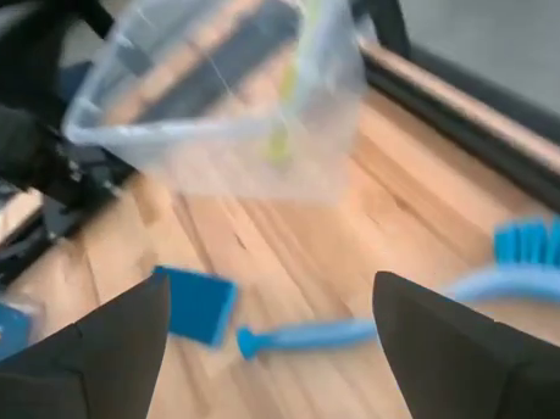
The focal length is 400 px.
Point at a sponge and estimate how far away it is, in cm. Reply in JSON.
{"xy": [204, 294], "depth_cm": 38.1}
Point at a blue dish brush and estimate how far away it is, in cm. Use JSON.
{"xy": [559, 262], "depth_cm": 23.9}
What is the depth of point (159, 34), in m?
0.44
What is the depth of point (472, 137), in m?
0.32
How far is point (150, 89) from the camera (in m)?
0.58
